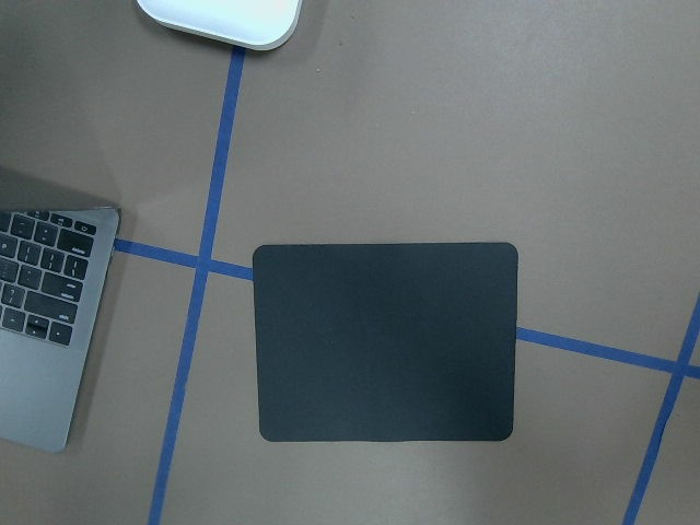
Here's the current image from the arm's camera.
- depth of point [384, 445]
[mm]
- I'd estimate 423 mm.
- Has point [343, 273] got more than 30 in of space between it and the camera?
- no
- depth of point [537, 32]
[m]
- It's roughly 0.374 m from the lens.
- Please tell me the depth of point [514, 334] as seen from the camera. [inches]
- Estimated at 16.0 in.
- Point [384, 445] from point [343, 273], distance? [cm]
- Close to 15.0 cm.
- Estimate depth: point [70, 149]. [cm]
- Around 39.3 cm.
